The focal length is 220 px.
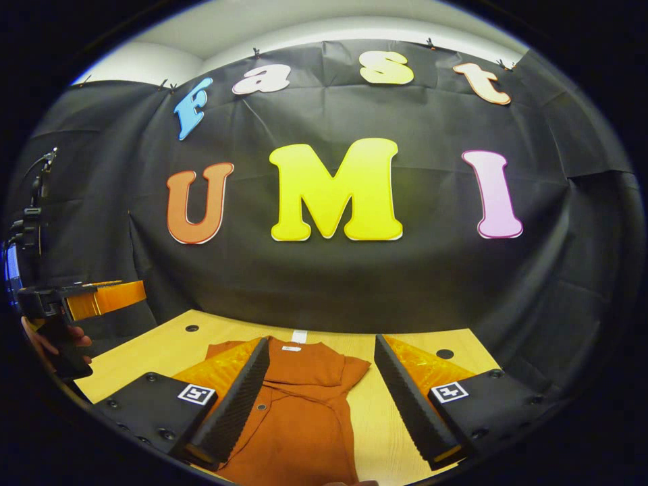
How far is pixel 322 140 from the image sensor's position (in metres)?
0.576

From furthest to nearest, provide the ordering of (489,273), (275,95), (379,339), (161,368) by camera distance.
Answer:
(275,95) > (489,273) > (161,368) > (379,339)

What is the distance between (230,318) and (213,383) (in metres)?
0.800

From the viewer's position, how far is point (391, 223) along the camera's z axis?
0.548 meters

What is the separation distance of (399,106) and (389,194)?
14.40 inches

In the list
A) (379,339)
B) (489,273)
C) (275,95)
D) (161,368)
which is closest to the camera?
(379,339)

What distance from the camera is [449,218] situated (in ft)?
1.701

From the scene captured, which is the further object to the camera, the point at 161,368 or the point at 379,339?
the point at 161,368

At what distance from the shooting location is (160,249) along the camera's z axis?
660 millimetres

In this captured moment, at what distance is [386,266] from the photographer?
566 millimetres

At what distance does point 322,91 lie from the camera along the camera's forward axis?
57.6 cm

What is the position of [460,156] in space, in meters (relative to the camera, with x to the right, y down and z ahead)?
(0.408, -0.299, 0.505)

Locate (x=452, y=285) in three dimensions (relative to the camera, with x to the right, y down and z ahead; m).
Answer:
(0.386, 0.143, 0.553)

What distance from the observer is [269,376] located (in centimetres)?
42.0

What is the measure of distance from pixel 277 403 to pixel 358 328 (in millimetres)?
395

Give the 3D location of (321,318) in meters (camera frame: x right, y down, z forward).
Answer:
(-0.007, 0.279, 0.667)

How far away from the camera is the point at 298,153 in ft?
1.924

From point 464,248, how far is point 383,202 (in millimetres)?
277

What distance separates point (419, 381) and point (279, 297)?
61.7cm

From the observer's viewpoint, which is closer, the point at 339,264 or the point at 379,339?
the point at 379,339

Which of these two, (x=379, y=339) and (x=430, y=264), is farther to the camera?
(x=430, y=264)

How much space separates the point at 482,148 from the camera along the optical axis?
1.598 feet

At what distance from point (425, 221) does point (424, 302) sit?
27.6 cm
